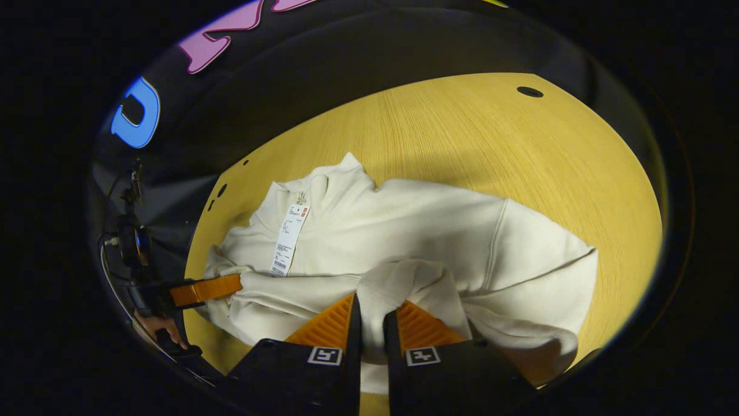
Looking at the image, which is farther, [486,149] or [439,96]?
[439,96]

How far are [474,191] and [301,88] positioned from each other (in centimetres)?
42.4

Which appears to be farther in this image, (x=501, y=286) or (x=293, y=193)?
(x=293, y=193)

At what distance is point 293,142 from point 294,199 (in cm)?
22.2

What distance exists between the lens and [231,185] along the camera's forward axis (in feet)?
1.492

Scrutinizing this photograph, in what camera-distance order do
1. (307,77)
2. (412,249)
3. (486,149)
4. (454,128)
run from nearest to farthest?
(412,249), (486,149), (454,128), (307,77)

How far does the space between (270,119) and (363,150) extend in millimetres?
331

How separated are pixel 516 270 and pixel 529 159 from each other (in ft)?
0.495

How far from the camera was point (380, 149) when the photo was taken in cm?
26.5

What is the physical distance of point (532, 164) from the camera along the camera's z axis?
15.9 centimetres

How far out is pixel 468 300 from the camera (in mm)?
114

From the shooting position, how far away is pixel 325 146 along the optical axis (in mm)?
329

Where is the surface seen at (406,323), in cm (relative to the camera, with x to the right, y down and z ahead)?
(2.0, 7.2, 8.9)

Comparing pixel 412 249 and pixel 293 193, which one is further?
pixel 293 193

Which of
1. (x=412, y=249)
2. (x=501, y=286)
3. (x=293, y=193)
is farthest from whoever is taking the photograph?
(x=293, y=193)

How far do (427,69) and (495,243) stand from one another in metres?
0.436

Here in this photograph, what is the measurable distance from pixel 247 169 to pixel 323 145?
0.281 meters

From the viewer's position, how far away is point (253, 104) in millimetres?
347

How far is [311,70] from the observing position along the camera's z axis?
29.9 cm

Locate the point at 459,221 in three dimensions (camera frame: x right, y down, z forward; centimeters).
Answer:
(7.6, 1.3, 15.2)

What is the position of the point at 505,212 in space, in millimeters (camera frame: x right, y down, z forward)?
(113, 4, 134)

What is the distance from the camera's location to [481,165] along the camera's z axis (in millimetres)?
188

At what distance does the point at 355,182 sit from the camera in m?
0.225
